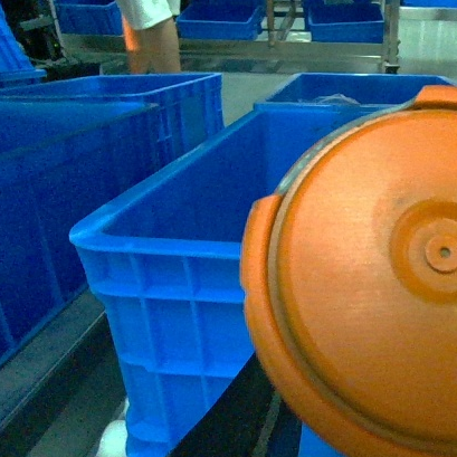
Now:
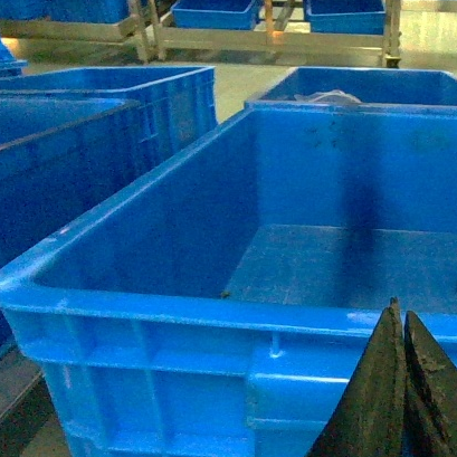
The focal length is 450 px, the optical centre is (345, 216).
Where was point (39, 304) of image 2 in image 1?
[111, 246]
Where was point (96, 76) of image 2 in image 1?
[109, 84]
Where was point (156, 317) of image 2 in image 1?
[202, 255]
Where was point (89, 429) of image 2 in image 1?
[142, 357]
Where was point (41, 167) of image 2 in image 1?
[76, 160]
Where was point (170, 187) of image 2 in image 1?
[195, 172]
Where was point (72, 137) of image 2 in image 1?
[100, 135]
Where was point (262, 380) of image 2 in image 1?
hidden
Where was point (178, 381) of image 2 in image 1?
[215, 312]
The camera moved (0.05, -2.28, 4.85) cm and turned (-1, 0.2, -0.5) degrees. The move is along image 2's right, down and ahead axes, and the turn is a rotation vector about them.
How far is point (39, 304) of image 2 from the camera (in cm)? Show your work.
Match in image 1: (111, 246)
Lens distortion: small
Without the rotation = (111, 246) rotated by (1, -0.2, 0.5) degrees = (109, 236)
Parallax in x = 109 - 39 = 70 px
Pixels from centre = 109 - 345 = -236 px
Depth = (focal length * move right - pixels from centre * move ahead) / parallax = (450 * 0.05 - (-236) * 4.85) / 70 = (22.5 - (-1144.6)) / 70 = 1167.1 / 70 = 16.7 cm
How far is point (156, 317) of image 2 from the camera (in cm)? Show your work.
Match in image 1: (202, 255)
Lens distortion: small
Without the rotation = (202, 255) rotated by (1, -0.2, 0.5) degrees = (200, 246)
Parallax in y = 246 - 317 = -71 px
Pixels from centre = 246 - 216 = 30 px
Depth = (focal length * move down - pixels from centre * move ahead) / parallax = (450 * (-2.28) - 30 * 4.85) / (-71) = (-1026 - 145.5) / (-71) = -1171.5 / (-71) = 16.5 cm
